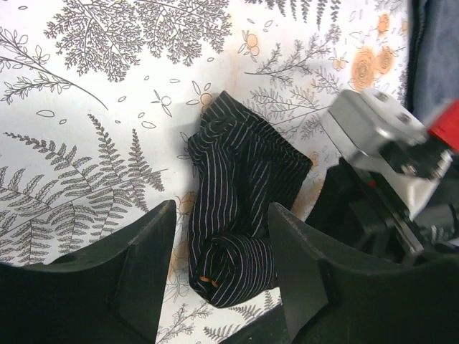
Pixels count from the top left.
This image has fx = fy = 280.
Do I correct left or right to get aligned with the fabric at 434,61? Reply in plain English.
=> Right, as far as I can tell.
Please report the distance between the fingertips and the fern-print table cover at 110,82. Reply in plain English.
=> 10.5 centimeters, roughly.
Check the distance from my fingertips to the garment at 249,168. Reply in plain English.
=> 7.5 centimeters in a straight line.
